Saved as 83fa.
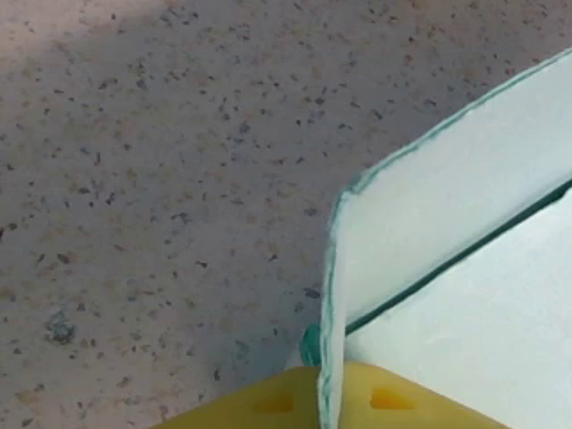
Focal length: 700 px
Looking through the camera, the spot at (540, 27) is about 0.273 meters away.
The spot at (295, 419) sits 0.078 meters from the camera.
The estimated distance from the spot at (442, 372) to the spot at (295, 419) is 0.030 meters.
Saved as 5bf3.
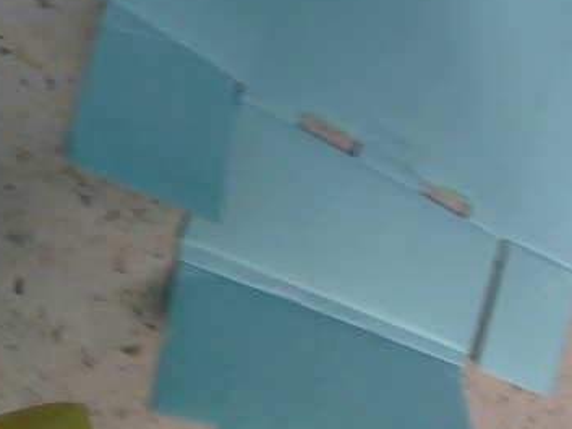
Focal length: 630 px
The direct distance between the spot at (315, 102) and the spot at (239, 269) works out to 0.049 meters.
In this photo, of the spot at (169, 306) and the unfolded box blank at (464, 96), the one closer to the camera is the spot at (169, 306).
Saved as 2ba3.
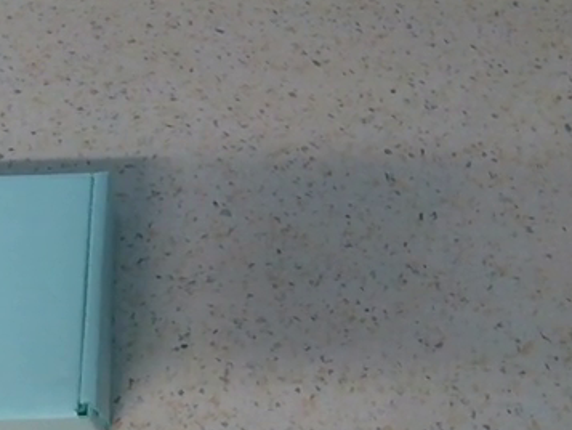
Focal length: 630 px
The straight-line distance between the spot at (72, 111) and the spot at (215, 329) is 0.141 meters.
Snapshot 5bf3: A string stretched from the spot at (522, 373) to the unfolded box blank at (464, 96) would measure 0.095 meters.
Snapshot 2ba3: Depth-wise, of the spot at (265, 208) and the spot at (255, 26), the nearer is the spot at (265, 208).
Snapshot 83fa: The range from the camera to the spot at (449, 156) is 0.081 meters.
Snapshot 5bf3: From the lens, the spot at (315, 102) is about 0.172 meters away.
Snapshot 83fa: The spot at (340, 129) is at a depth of 0.237 meters.
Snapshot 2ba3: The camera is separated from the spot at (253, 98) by 0.339 meters.
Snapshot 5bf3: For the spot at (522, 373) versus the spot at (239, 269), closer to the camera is the spot at (239, 269).
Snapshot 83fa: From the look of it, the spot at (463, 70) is 0.257 meters from the camera.
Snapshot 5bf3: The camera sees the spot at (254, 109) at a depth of 0.164 meters.
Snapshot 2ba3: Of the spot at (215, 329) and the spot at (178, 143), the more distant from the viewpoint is the spot at (178, 143).
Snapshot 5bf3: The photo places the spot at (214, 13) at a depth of 0.158 meters.
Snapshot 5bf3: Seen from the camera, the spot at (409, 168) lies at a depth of 0.186 meters.
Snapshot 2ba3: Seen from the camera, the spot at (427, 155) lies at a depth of 0.333 meters.
